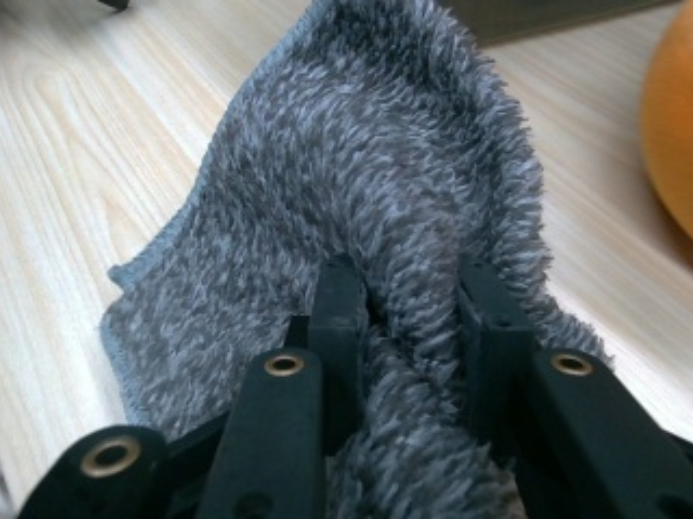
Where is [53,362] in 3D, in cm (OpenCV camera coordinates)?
(-10.3, 3.6, 16.8)

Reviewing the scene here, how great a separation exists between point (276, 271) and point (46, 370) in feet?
0.345

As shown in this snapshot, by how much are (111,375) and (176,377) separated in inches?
2.36

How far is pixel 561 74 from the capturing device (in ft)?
0.747

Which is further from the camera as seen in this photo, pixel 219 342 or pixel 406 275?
pixel 219 342

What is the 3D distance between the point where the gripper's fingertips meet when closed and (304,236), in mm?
25

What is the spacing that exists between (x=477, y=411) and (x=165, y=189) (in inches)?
6.80

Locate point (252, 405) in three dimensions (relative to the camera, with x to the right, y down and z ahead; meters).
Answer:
(-0.012, 0.019, 0.061)

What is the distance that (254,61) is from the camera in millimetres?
248

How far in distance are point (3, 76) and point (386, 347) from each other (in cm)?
27.8

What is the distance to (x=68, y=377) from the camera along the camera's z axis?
16.5 centimetres

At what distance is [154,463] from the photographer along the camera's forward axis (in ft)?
0.186

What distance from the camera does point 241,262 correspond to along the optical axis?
13.0 cm

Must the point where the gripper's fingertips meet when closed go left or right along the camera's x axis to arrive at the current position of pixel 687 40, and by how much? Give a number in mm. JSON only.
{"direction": "right", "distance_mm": 93}

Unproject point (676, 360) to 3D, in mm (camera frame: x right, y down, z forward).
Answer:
(110, 34, 153)

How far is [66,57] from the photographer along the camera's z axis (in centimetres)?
26.1

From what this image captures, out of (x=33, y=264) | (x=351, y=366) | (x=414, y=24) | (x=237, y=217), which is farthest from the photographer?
(x=33, y=264)

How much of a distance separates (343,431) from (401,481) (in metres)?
0.012

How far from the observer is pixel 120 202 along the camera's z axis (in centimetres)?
20.4

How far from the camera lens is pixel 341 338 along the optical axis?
0.246ft

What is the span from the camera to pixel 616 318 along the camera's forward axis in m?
0.161

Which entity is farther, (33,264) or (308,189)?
(33,264)

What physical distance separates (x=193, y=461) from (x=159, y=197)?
0.526 ft

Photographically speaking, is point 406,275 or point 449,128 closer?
point 406,275

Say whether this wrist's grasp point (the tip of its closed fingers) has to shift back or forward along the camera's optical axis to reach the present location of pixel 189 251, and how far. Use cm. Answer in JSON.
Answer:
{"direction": "forward", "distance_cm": 3.5}

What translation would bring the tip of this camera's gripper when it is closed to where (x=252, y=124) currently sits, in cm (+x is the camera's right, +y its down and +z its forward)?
(-3.6, -4.0, 0.6)

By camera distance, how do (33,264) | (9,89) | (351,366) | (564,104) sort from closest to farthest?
(351,366) < (33,264) < (564,104) < (9,89)
